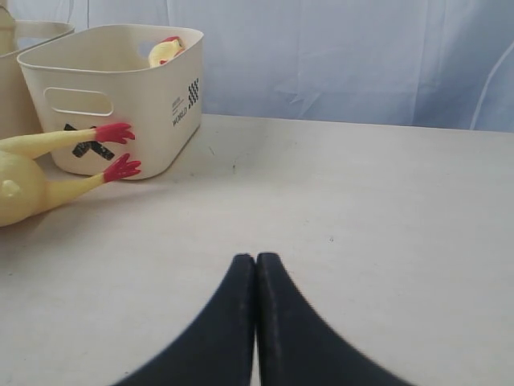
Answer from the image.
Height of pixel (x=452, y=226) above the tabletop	0 mm
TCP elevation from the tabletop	177 mm
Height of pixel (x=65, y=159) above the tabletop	21 mm
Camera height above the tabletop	267 mm
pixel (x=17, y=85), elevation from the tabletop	103 mm
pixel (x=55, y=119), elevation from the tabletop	77 mm
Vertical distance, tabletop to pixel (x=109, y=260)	0 mm
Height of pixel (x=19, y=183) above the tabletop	59 mm
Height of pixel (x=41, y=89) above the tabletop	114 mm
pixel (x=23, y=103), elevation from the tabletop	79 mm
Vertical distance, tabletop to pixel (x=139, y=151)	43 mm
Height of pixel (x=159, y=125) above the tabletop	69 mm
